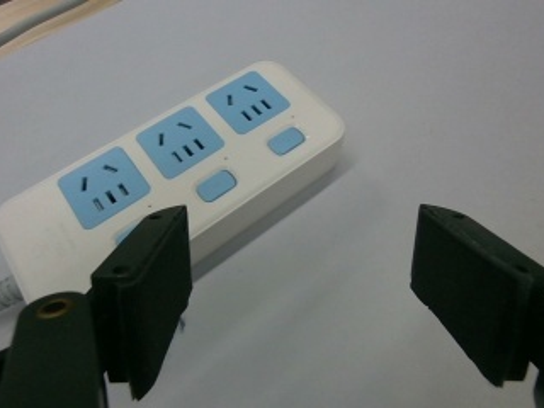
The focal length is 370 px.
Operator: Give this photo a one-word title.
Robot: Outlets
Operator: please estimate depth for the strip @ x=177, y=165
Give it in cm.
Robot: 17.8 cm.
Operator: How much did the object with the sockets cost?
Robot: The photo doesn't show its price, so I can't tell.
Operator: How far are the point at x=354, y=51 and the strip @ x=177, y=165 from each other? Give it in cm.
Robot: 16.1 cm.
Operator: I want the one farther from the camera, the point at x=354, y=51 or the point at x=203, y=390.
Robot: The point at x=354, y=51.
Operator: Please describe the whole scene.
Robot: A white power strip with light blue socket panels and matching blue switches lies on a plain, pale grey surface. Two black gripper fingers reach in from the left and right near the bottom, with open space between them.
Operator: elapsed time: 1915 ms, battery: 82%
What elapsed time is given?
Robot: 1915 ms
